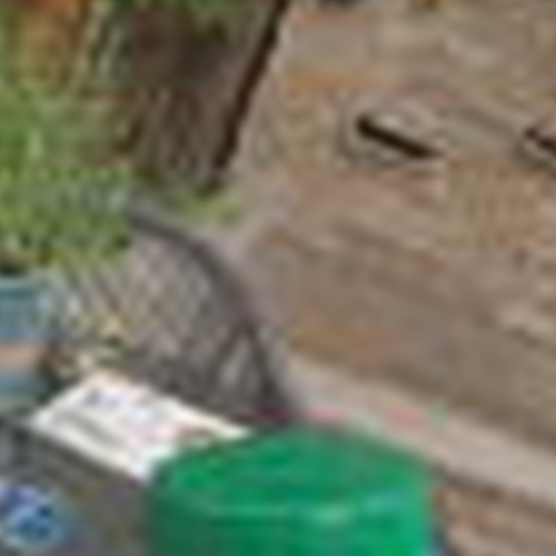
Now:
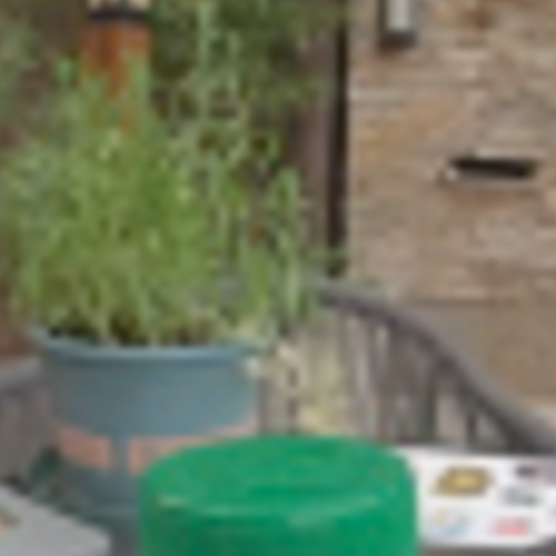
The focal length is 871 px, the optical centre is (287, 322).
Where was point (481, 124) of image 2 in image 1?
[394, 96]
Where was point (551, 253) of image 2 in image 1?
[417, 235]
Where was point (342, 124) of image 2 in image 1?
[264, 53]
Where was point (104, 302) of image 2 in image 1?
out of view
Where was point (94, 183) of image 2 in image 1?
out of view
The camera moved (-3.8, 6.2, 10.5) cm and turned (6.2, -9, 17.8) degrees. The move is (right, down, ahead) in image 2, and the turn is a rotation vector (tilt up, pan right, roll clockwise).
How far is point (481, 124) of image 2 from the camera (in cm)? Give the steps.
Match in image 1: (394, 96)
Lens distortion: too large to triangulate
Depth by eye ≈ 314.8 cm
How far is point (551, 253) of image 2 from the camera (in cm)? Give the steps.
Match in image 1: (417, 235)
Lens distortion: too large to triangulate
Depth by eye ≈ 319.8 cm
